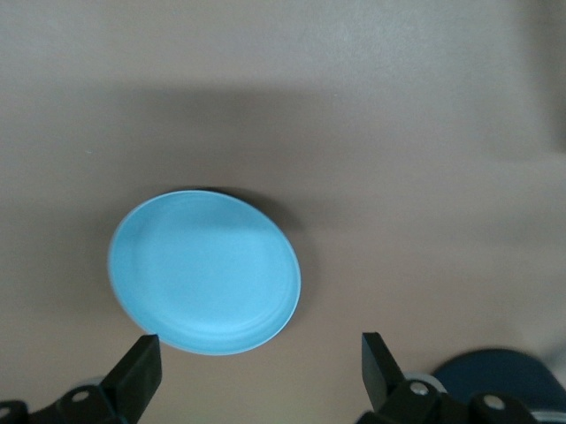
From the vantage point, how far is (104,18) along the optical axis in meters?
0.287

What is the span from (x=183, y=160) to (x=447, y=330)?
1.129 ft

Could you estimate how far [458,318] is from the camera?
381 mm

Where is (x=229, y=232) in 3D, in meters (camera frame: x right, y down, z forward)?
(-0.058, 0.020, 0.357)

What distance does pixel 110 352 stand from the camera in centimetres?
43.8

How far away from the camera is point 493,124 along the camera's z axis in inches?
11.80

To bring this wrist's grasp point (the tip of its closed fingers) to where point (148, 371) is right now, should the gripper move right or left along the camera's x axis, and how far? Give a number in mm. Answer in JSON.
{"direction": "left", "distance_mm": 44}

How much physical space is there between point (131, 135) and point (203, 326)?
0.229 m

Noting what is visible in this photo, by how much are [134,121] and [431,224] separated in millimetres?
304

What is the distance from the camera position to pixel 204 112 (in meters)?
0.312

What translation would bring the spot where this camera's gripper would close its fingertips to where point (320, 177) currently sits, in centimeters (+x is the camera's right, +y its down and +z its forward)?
(4.5, -9.4, 16.6)

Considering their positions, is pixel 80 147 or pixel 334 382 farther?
pixel 334 382

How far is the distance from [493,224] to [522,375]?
173mm

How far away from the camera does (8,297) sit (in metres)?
0.412

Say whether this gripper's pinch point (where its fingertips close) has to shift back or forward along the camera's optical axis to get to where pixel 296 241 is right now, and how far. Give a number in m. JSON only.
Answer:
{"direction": "forward", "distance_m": 0.194}

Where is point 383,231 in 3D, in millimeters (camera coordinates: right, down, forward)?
(99, 19, 347)

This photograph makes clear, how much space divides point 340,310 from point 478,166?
0.675 feet

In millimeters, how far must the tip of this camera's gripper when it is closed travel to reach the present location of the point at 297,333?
256

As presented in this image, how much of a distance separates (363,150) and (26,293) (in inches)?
16.68

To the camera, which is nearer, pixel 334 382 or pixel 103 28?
pixel 103 28

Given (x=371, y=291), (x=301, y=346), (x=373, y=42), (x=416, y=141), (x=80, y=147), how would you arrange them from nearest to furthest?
1. (x=373, y=42)
2. (x=416, y=141)
3. (x=80, y=147)
4. (x=371, y=291)
5. (x=301, y=346)

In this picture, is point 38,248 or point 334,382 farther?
point 334,382

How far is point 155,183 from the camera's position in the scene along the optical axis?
13.51 inches

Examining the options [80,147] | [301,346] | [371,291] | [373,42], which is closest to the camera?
[373,42]

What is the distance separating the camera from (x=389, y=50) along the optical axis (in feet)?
0.928

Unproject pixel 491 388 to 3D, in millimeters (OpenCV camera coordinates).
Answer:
(216, 183, 355)

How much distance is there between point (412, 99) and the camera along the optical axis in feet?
0.972
